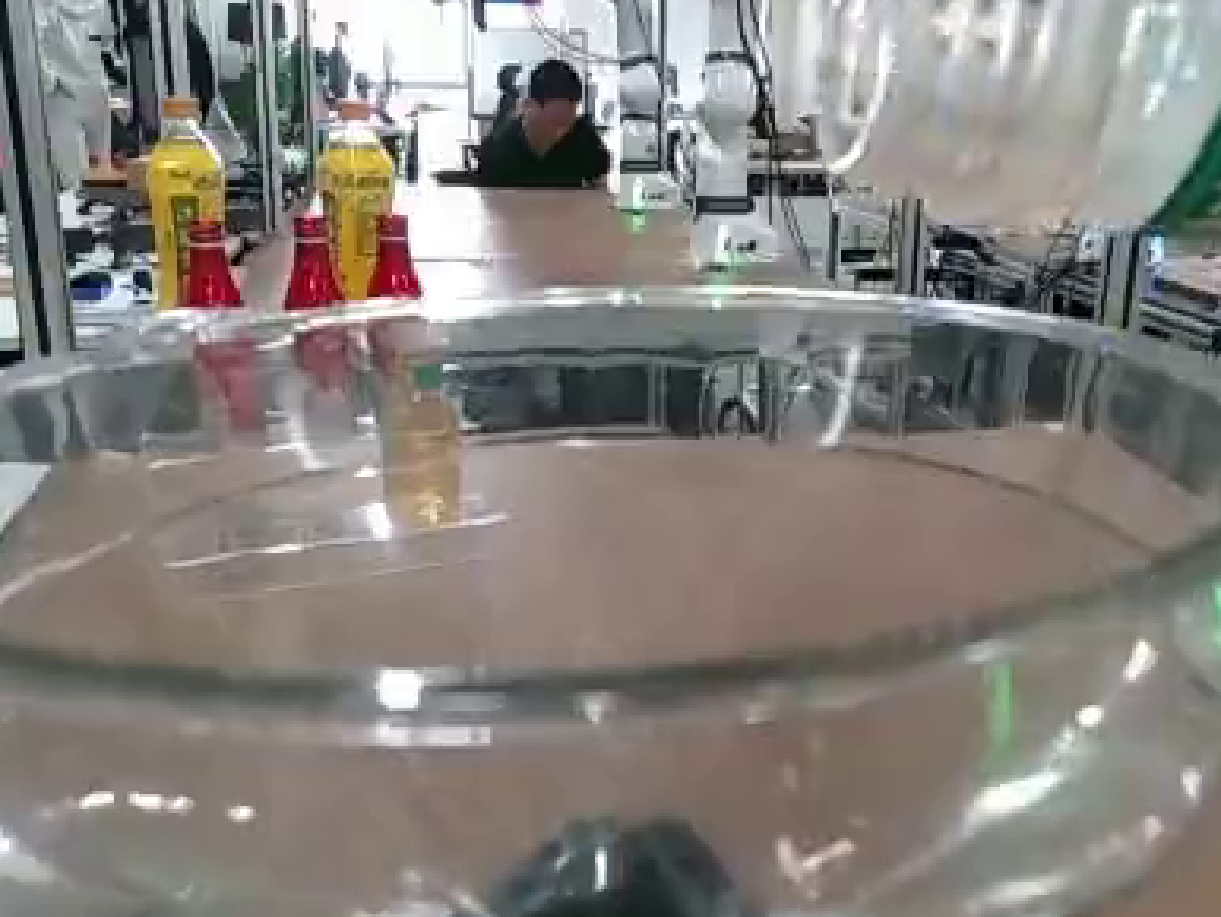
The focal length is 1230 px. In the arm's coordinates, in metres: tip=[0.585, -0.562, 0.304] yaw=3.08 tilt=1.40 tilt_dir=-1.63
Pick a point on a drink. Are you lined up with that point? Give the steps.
Drink: at (1213, 7)
Where the gripper would land if it went straight down: below the picture
Gap right in the picture: about 0.075 m
Gap up in the picture: about 0.043 m
Picture right, in the arm's axes = (cos(yaw), sin(yaw)) = (cos(3.08), sin(3.08)) = (-0.998, 0.062)
Picture up, in the arm's axes = (-sin(yaw), cos(yaw)) = (-0.062, -0.998)
Move = gap right * picture right + gap up * picture up = 0.075 * (-0.998, 0.062) + 0.043 * (-0.062, -0.998) = (-0.078, -0.038) m
New position = tip + move = (0.585, -0.562) + (-0.078, -0.038) = (0.507, -0.600) m
Distance to move = sqrt((-0.078)^2 + (-0.038)^2) = 0.087 m
Lined up (within 0.02 m)? 0.087 >= 0.02, so no
